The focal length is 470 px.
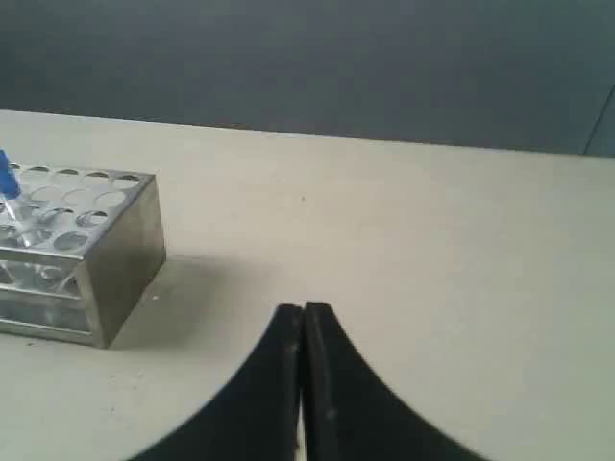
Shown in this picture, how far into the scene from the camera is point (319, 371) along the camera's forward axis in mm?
86

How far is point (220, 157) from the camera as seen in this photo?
609mm

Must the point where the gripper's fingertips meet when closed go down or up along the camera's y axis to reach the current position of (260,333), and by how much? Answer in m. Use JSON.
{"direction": "down", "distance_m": 0.061}

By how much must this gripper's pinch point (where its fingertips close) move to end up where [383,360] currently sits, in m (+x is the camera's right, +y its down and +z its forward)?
(0.057, 0.076, 0.224)

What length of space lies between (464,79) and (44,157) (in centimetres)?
72.8

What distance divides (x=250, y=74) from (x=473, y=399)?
0.777 metres

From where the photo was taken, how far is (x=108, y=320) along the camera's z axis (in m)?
0.339

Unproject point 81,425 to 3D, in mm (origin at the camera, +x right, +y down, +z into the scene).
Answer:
(-138, 132, 294)

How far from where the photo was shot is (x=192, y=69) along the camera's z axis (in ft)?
3.139

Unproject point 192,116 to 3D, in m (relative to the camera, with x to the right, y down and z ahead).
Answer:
(-0.243, -0.202, 1.014)

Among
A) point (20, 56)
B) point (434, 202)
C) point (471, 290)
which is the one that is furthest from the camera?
point (20, 56)

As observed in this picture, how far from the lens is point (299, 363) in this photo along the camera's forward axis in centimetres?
9.2

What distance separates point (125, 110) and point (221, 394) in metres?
1.060

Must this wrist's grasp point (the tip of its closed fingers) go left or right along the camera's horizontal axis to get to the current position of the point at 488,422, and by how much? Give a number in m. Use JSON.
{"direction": "right", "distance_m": 0.117}

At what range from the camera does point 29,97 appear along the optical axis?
1063 millimetres

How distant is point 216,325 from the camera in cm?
36.8

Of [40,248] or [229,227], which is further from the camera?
[229,227]

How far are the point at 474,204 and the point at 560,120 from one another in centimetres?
53.2

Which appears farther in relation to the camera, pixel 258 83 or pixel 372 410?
pixel 258 83

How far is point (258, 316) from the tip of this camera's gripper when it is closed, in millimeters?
265

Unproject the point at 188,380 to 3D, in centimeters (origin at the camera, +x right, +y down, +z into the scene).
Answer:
(-8.0, 11.6, 32.4)

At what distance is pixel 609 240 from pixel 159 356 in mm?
444

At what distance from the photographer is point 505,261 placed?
0.448 meters

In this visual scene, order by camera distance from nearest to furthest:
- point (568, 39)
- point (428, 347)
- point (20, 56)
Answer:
point (428, 347) → point (568, 39) → point (20, 56)

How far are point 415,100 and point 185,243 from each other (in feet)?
2.110

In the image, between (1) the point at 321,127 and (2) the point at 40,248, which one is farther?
(1) the point at 321,127

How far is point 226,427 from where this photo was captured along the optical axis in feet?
0.217
